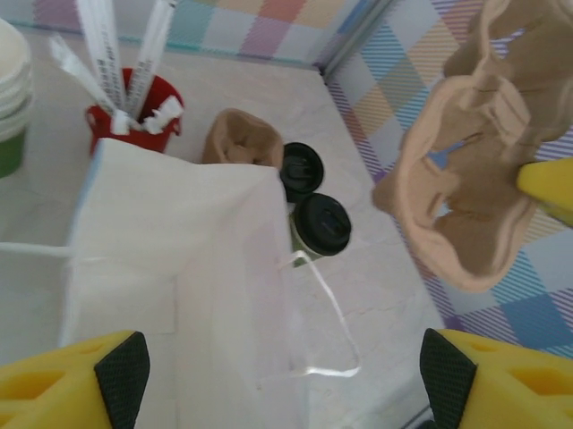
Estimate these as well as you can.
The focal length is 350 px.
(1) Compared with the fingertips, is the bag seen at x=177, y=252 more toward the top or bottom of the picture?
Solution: top
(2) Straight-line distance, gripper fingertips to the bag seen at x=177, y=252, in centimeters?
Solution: 28.5
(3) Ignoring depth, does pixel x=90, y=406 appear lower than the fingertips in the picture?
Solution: yes
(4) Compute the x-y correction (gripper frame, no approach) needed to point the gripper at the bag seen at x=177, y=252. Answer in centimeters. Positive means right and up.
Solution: (-10.5, -11.8)
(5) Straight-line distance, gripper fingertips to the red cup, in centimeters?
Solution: 38.4
